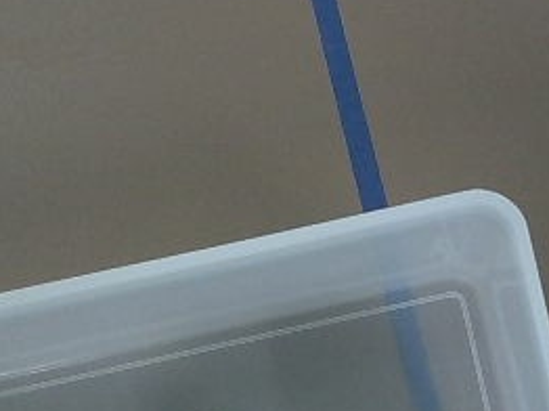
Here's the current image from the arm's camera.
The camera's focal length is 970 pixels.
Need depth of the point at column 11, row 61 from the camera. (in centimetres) Approximately 41.9 centimetres.
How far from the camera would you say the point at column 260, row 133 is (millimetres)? About 396 millimetres.
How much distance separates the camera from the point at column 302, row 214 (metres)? Approximately 0.386 metres.
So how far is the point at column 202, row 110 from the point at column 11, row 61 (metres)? They're about 0.082 metres apart.
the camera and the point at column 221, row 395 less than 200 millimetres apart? no
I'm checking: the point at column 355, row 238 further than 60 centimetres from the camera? no
